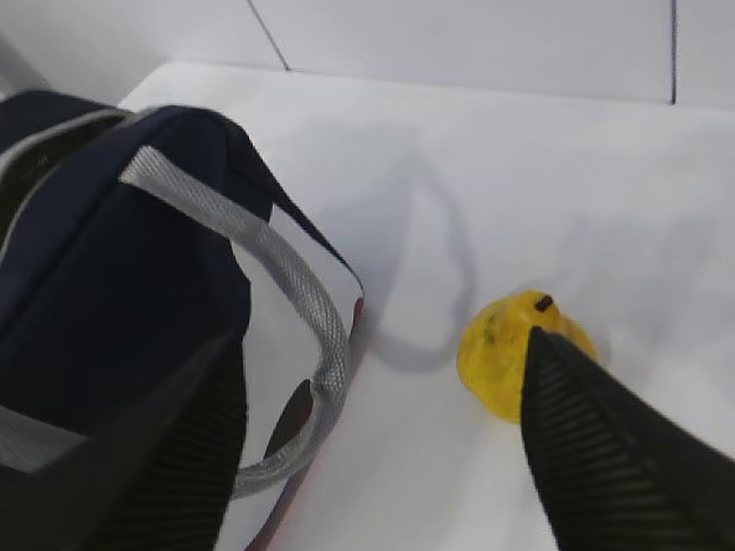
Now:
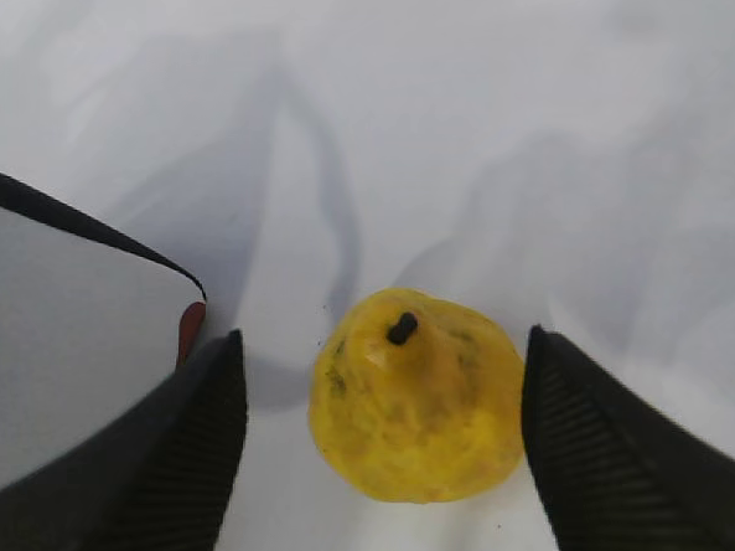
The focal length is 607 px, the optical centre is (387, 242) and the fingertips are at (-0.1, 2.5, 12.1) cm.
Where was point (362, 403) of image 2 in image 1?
[505, 349]
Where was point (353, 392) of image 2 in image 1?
[500, 343]
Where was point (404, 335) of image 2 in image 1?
[544, 307]
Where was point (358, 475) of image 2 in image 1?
[493, 394]
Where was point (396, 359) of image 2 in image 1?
[538, 320]
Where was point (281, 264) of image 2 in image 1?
[418, 283]
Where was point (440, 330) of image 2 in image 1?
[558, 313]
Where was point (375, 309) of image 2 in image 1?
[525, 293]
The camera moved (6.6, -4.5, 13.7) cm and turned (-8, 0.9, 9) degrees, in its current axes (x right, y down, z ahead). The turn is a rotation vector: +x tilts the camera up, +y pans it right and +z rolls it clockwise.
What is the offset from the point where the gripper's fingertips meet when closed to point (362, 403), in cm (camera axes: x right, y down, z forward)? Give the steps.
In image 1: (505, 349)
Lens distortion: small
Corrected for the turn = (505, 349) rotated by (8, -0.9, -9) degrees = (502, 245)
Parallax in y = 245 - 403 = -158 px
Pixels from centre = 245 - 242 = 3 px
Depth = (focal length * move down - pixels from centre * move ahead) / parallax = (607 * (-4.5) - 3 * 13.7) / (-158) = (-2731.5 - 41.1) / (-158) = -2772.6 / (-158) = 17.5 cm
Right of the camera = (x - centre x) * depth / focal length = (362 - 387) * 17.5 / 607 = -0.7 cm
Down from the camera = (y - centre y) * depth / focal length = (403 - 242) * 17.5 / 607 = 4.6 cm
From the fingertips = (right, down, depth) - fingertips = (-0.7, 4.6, 17.5) - (-0.1, 2.5, 12.1) = (-0.6, 2.1, 5.4) cm
Between the fingers? no
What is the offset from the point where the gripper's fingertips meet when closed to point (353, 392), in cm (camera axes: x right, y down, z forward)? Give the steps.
In image 1: (500, 343)
Lens distortion: small
Corrected for the turn = (500, 343) rotated by (8, -0.9, -9) degrees = (497, 240)
Parallax in y = 240 - 392 = -152 px
Pixels from centre = 240 - 242 = -2 px
Depth = (focal length * move down - pixels from centre * move ahead) / parallax = (607 * (-4.5) - (-2) * 13.7) / (-152) = (-2731.5 - (-27.4)) / (-152) = -2704.1 / (-152) = 17.8 cm
Right of the camera = (x - centre x) * depth / focal length = (353 - 387) * 17.8 / 607 = -1.0 cm
Down from the camera = (y - centre y) * depth / focal length = (392 - 242) * 17.8 / 607 = 4.4 cm
From the fingertips = (right, down, depth) - fingertips = (-1.0, 4.4, 17.8) - (-0.1, 2.5, 12.1) = (-0.9, 1.9, 5.7) cm
Between the fingers? no
